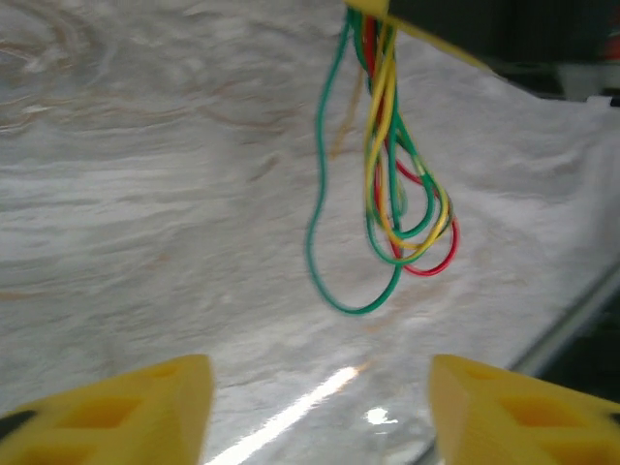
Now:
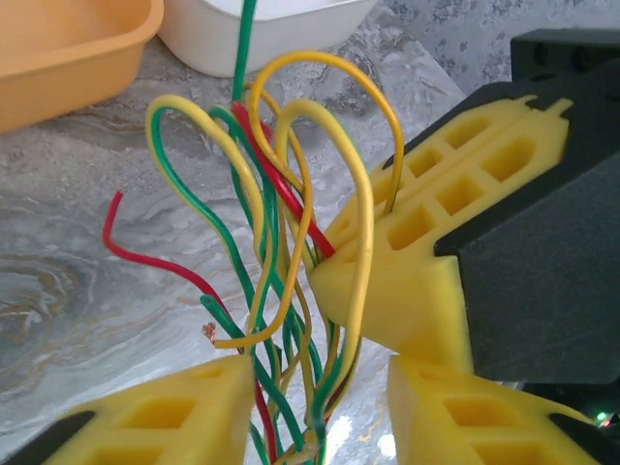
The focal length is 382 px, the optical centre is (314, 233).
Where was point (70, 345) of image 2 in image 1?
[68, 109]
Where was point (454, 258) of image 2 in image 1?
moved
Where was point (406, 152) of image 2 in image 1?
moved
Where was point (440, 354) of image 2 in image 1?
moved
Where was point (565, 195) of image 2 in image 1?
moved
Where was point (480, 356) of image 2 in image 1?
moved
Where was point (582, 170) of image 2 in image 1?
moved
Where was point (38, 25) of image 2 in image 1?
out of view
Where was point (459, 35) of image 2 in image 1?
out of view
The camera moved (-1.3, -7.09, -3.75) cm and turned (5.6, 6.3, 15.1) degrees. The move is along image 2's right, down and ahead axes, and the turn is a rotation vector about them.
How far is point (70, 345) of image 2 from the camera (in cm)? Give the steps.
Same point in image 1: (68, 109)
Lens distortion: small
With the camera's turn undone = (68, 109) rotated by (-5.6, -6.3, -15.1) degrees = (-12, 218)
Shift in y = 218 - 345 = -127 px
Pixels from centre = 218 - 233 = -15 px
Depth = (focal length · move down - pixels from centre · move ahead) / shift = (382 · (-7.09) - (-15) · (-3.75)) / (-127) = (-2708.38 - 56.25) / (-127) = -2764.63 / (-127) = 21.8 cm
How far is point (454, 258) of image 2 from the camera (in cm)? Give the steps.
Same point in image 1: it moved, so can't triangulate
Depth by eye ≈ 6.6 cm
